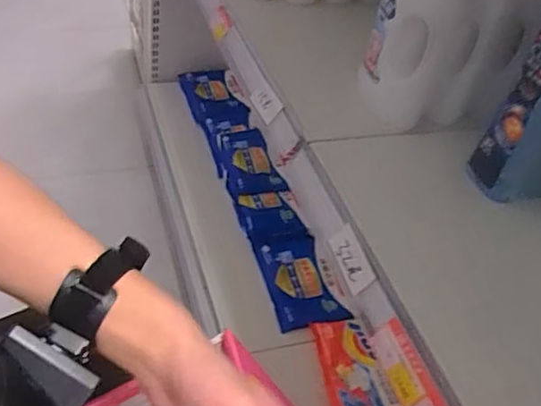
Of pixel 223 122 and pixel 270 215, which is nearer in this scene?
pixel 270 215

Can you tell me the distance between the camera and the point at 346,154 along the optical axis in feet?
2.330

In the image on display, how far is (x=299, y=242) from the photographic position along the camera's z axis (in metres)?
1.197

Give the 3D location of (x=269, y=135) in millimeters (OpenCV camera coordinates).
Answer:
(-4, -160, 1315)

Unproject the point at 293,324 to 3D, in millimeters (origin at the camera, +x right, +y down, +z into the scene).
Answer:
(43, 235, 1102)

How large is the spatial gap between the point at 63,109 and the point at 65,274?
1731 mm

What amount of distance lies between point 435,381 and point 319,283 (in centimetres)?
67.4

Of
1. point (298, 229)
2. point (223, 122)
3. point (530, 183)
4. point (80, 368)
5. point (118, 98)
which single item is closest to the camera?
point (80, 368)

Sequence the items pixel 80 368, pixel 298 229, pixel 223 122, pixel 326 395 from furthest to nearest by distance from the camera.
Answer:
pixel 223 122 → pixel 298 229 → pixel 326 395 → pixel 80 368

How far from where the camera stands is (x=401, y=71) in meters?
0.697

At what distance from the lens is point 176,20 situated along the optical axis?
1.494 metres

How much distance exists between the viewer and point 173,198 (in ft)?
4.377

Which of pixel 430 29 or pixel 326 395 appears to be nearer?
pixel 430 29

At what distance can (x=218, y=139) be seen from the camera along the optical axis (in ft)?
4.675

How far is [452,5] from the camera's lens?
2.123 feet

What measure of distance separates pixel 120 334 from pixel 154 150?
1196 millimetres

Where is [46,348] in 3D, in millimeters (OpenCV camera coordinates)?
(-148, 95, 359)

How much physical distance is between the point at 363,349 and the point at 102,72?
142.0 centimetres

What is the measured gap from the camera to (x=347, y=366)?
102.8cm

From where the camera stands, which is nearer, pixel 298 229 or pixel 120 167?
pixel 298 229

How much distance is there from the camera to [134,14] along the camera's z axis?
1.915m

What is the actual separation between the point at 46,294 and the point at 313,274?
0.836 meters

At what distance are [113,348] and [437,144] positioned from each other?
0.481 metres
